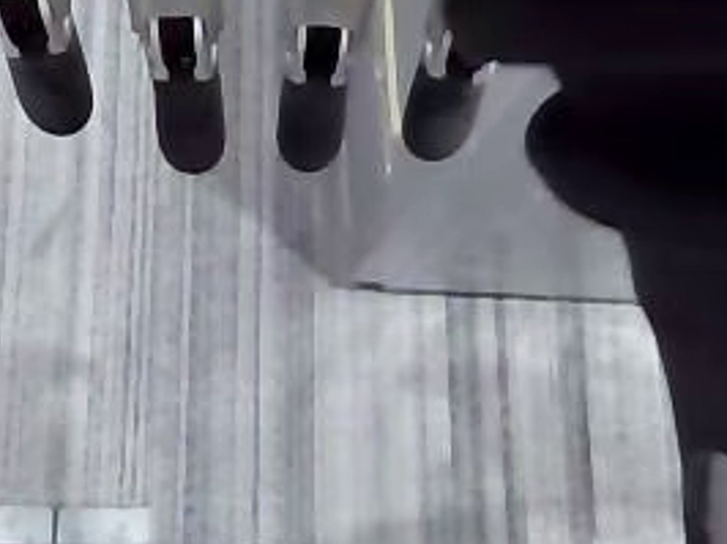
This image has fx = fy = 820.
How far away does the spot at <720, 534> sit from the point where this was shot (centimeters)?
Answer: Close to 12.6 cm.
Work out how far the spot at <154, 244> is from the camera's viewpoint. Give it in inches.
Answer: About 22.3 in.
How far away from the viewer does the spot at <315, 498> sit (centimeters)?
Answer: Depth: 54.6 cm.
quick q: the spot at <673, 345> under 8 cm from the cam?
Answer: no
